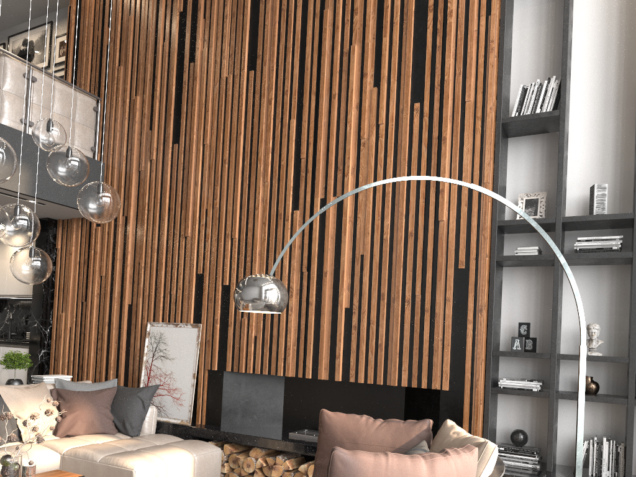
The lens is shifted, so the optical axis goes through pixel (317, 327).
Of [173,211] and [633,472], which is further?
[173,211]

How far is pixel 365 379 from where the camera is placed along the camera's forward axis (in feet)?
15.0

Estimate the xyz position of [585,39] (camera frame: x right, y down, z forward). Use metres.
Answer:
(2.14, -2.30, 4.35)

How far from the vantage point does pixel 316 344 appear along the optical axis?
4822mm

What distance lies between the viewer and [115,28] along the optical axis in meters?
6.25

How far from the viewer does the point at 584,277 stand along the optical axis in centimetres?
427

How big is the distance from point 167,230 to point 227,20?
218 centimetres

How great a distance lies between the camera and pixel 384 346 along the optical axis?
14.8 feet

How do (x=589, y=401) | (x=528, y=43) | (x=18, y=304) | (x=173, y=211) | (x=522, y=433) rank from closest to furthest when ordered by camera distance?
(x=589, y=401) → (x=522, y=433) → (x=528, y=43) → (x=173, y=211) → (x=18, y=304)

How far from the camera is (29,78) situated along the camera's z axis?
17.9ft

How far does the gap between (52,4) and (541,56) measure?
21.5 feet

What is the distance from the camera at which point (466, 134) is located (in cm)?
426

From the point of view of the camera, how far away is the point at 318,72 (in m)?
4.94

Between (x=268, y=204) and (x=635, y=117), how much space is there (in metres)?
3.09

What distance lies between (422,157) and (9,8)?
22.1 feet

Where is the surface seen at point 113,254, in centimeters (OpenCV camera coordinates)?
(-229, -81, 609)

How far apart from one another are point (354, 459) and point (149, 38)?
220 inches

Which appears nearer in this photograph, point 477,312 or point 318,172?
point 477,312

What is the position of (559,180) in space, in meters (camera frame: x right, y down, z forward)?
(1.81, -1.10, 4.08)

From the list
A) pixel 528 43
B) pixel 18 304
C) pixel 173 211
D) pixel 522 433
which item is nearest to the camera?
pixel 522 433

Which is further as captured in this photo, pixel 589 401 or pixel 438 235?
pixel 438 235

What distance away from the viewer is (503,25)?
4325 millimetres

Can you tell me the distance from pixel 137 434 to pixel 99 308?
1851 millimetres
